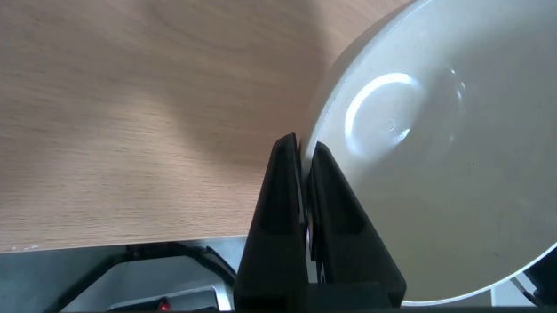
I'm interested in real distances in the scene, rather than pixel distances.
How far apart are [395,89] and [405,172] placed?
54 mm

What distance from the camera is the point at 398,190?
0.601ft

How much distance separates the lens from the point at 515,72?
0.508 ft

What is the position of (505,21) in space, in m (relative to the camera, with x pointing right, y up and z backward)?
(0.109, 0.065, -0.139)

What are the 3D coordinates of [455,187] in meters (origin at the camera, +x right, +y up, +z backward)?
(0.112, -0.020, -0.183)

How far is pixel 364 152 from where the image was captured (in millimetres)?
174

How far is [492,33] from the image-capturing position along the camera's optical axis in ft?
0.475

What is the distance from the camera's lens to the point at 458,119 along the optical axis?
17.7cm

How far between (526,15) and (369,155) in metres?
0.098

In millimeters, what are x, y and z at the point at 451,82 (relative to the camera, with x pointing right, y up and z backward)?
(100, 43, -166)

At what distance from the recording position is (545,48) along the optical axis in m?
0.143

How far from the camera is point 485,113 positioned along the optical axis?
0.565ft

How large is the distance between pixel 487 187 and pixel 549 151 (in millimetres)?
36

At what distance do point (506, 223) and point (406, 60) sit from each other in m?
0.116

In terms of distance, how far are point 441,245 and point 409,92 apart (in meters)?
0.093

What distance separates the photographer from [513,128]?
170 mm

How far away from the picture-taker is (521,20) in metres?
0.138
